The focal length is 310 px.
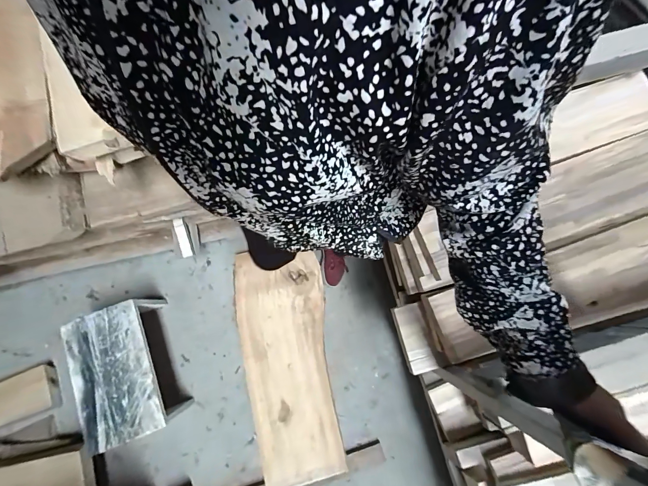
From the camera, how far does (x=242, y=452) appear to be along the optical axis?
113.2 cm

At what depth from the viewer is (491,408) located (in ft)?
1.716

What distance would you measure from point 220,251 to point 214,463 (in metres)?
0.780

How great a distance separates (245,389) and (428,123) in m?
1.209

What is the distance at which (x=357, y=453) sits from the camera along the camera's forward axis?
3.618ft

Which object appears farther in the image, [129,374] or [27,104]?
[129,374]

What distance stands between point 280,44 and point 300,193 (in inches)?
3.89

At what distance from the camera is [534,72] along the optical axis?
0.467ft

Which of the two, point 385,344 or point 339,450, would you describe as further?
point 385,344

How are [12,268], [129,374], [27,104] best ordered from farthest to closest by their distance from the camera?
[12,268], [129,374], [27,104]

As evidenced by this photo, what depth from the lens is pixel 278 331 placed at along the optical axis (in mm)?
1160

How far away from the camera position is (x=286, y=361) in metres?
1.133

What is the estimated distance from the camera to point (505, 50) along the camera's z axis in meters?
0.141

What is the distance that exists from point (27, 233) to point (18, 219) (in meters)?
0.047

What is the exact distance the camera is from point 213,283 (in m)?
1.266

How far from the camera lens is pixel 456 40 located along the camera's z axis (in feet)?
0.424

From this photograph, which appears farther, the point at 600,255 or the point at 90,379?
the point at 90,379

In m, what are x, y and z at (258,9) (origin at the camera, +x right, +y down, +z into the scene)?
(-0.028, -0.099, 0.135)

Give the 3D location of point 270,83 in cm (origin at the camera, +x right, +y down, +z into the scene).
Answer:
(-2.7, -8.2, 16.2)

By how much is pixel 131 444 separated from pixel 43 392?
0.582 metres

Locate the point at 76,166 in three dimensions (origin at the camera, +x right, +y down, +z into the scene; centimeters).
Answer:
(-62.0, -19.1, 80.0)

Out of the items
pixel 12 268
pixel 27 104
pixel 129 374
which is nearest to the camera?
pixel 27 104

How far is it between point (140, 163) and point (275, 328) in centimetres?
69.2
